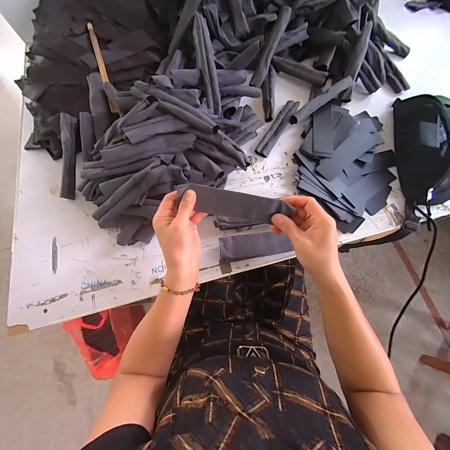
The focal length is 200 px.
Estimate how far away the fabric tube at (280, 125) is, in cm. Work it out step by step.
Opposite edges: (294, 101), (259, 155)
Actual size ≈ 16.5 cm
Size in pixels = √((294 - 259)² + (155 - 101)²) = 64 px
Distance = focal length × actual size / size in pixels = 200 × 16.5 / 64 = 51.6 cm
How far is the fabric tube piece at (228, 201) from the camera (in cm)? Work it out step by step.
Opposite edges: (177, 195), (290, 216)
Actual size ≈ 18.0 cm
Size in pixels = √((290 - 177)² + (216 - 195)²) = 115 px
Distance = focal length × actual size / size in pixels = 200 × 18.0 / 115 = 31.3 cm
